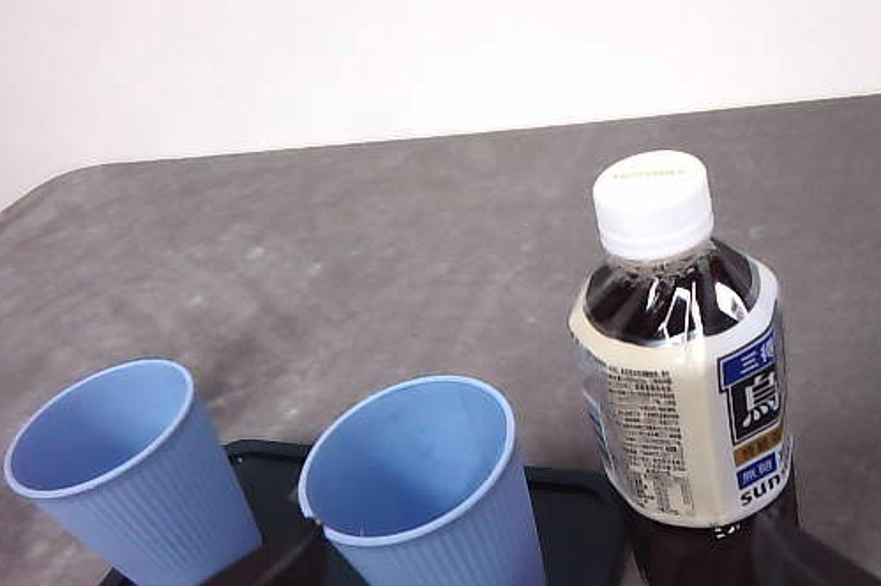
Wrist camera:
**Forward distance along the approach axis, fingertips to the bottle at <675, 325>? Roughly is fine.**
9 centimetres forward.

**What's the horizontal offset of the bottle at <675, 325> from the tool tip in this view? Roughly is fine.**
Something like 4 centimetres to the right.

